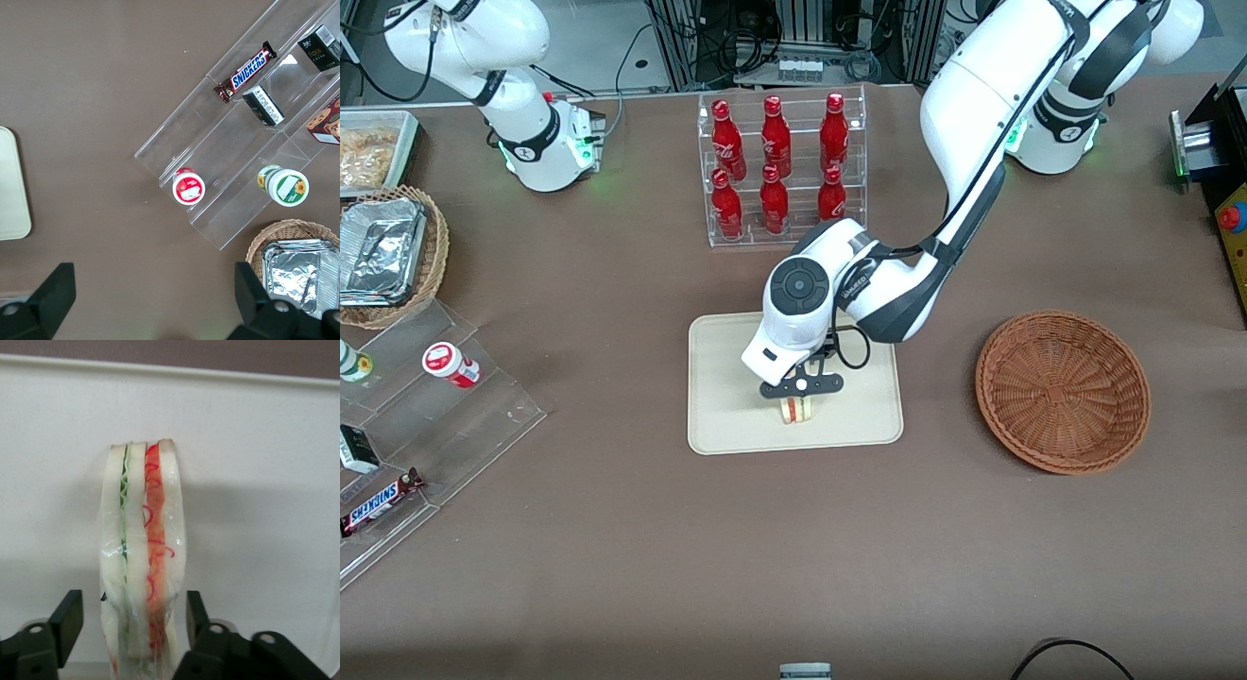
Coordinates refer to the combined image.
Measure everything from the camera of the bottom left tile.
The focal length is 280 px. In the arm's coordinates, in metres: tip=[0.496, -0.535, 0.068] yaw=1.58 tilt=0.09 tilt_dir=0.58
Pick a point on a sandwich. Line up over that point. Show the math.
Sandwich: pixel (143, 552)
Going straight down, the gripper lands at: (136, 601)
Error right in the picture: about 0.005 m
Error up in the picture: about 0.035 m
Picture right, in the arm's axes = (cos(yaw), sin(yaw)) = (cos(1.58), sin(1.58)) = (-0.009, 1.000)
Picture up, in the arm's axes = (-sin(yaw), cos(yaw)) = (-1.000, -0.009)
Move = error right * picture right + error up * picture up = 0.005 * (-0.009, 1.000) + 0.035 * (-1.000, -0.009) = (-0.035, 0.005) m
New position = tip + move = (0.496, -0.535) + (-0.035, 0.005) = (0.461, -0.530) m
Length of the move = sqrt((-0.035)^2 + 0.005^2) = 0.035 m
Lined up before the move (within 0.02 m)? 0.035 >= 0.02, so no
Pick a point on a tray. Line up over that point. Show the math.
Tray: pixel (13, 446)
Going straight down, the gripper lands at: (136, 601)
Error right in the picture: about -0.087 m
Error up in the picture: about 0.091 m
Picture right, in the arm's axes = (cos(yaw), sin(yaw)) = (cos(1.58), sin(1.58)) = (-0.009, 1.000)
Picture up, in the arm's axes = (-sin(yaw), cos(yaw)) = (-1.000, -0.009)
Move = error right * picture right + error up * picture up = -0.087 * (-0.009, 1.000) + 0.091 * (-1.000, -0.009) = (-0.090, -0.088) m
New position = tip + move = (0.496, -0.535) + (-0.090, -0.088) = (0.406, -0.623) m
Length of the move = sqrt((-0.090)^2 + (-0.088)^2) = 0.126 m
Lined up before the move (within 0.02 m)? 0.126 >= 0.02, so no
